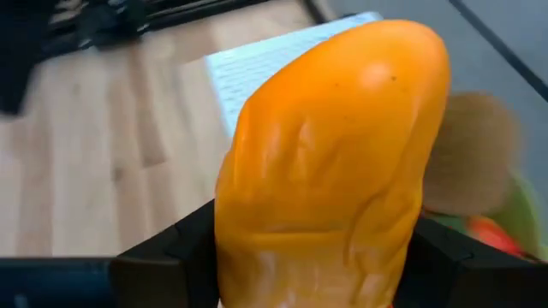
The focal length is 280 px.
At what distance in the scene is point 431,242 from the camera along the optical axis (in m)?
0.066

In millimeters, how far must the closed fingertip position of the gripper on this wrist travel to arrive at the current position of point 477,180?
108

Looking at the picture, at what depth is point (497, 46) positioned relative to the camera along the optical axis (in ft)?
5.261

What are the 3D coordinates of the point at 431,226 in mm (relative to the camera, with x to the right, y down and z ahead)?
(42, 19, 75)

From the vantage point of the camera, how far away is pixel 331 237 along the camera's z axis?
61mm

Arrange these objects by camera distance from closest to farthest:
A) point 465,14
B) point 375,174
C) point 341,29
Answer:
point 375,174
point 341,29
point 465,14

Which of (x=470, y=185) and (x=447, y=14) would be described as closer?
(x=470, y=185)

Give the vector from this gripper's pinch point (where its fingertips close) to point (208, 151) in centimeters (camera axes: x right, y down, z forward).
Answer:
(-11.1, -2.4, 31.3)

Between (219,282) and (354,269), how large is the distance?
3.8 cm

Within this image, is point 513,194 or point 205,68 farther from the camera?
point 205,68

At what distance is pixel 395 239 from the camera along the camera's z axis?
0.064m

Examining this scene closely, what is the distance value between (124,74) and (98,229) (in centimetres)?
27.3

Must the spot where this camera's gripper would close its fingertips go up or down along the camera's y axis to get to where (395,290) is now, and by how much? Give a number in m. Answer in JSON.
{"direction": "down", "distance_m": 0.019}

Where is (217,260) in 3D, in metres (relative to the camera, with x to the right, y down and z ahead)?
(-0.016, 0.030, 0.078)

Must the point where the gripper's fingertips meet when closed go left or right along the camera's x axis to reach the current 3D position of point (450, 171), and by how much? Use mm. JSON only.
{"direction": "right", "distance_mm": 86}

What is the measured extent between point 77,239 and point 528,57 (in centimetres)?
217.9

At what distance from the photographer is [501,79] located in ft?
4.924

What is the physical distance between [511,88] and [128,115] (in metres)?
1.843

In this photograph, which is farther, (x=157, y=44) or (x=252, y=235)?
(x=157, y=44)

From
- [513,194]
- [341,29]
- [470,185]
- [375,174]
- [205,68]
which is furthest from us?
[205,68]

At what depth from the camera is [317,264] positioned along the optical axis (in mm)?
63

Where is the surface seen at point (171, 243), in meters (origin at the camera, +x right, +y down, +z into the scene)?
(-0.024, 0.020, 0.064)

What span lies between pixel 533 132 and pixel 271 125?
182.1 centimetres

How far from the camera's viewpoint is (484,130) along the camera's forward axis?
5.91 inches

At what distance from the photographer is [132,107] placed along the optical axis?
462 mm

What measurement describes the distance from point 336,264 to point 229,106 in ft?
0.819

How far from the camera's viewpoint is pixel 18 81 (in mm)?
130
